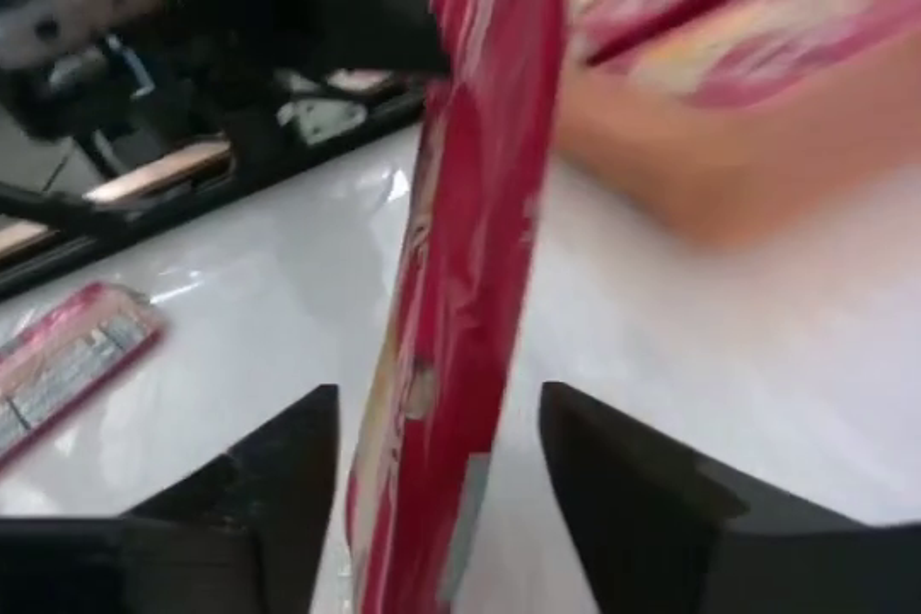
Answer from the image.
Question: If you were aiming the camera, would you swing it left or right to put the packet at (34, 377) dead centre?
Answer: left

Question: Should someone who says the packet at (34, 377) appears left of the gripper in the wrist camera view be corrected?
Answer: no

